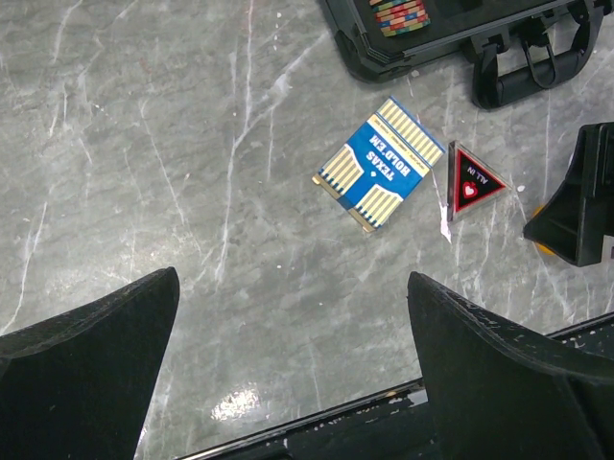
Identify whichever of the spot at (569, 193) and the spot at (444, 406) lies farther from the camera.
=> spot at (569, 193)
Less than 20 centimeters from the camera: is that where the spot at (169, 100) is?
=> nope
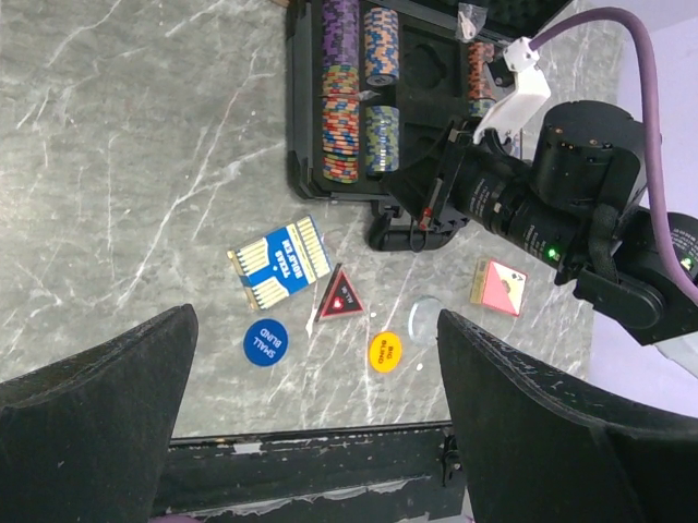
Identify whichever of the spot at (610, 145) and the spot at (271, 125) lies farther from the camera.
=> spot at (271, 125)
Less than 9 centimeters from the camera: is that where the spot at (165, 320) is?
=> nope
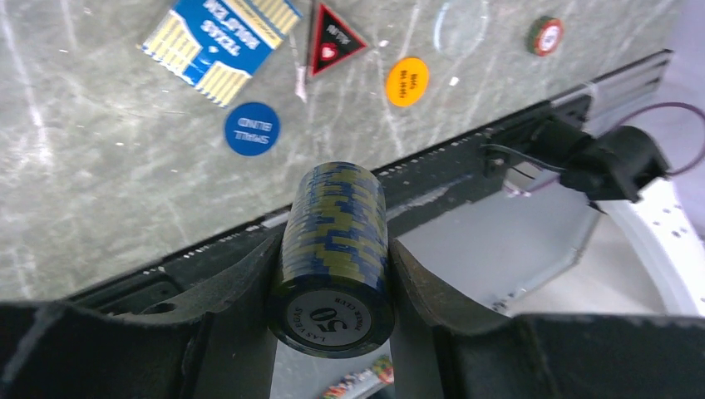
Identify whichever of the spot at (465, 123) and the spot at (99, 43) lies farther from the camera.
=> spot at (465, 123)
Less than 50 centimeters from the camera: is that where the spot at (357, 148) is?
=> yep
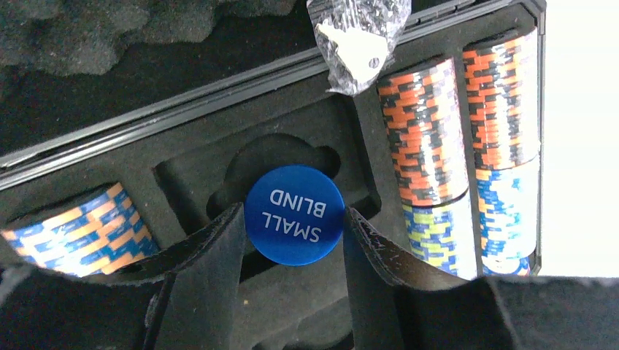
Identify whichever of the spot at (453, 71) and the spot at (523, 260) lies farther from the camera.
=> spot at (523, 260)
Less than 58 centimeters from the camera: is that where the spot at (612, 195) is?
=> yep
